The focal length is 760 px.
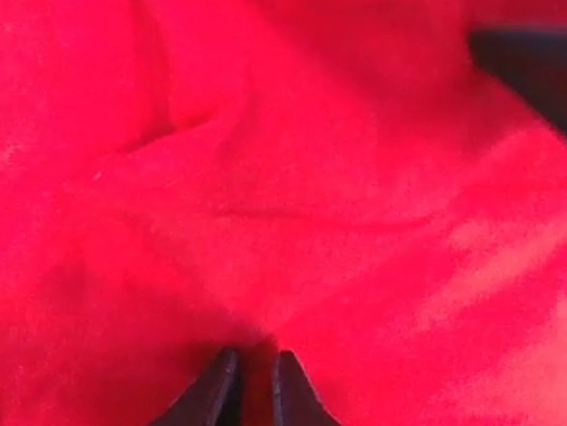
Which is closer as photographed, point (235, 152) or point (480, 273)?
point (235, 152)

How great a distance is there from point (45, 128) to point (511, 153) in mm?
87

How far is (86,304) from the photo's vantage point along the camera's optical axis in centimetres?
13.5

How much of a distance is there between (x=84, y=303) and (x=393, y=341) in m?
0.062

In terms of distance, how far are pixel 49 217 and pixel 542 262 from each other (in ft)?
0.326

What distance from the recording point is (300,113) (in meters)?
0.133

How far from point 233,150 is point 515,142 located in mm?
56

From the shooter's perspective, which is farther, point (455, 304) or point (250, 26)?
point (455, 304)

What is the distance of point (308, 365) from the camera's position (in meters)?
0.151

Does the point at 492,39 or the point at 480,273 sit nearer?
the point at 492,39

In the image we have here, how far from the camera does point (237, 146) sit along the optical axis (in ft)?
0.430

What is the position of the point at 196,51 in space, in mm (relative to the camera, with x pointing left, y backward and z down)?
(14, -126, -26)

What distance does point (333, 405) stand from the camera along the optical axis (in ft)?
0.506

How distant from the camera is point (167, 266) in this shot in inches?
5.43

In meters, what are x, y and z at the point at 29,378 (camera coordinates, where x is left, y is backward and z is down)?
(0.046, -0.135, 0.030)

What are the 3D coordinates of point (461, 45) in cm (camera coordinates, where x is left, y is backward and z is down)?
(-3.3, -14.2, -3.1)

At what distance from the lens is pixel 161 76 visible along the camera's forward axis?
0.127 m

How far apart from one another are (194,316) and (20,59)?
0.054 metres

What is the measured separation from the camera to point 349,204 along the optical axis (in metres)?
0.140

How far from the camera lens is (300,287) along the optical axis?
146mm
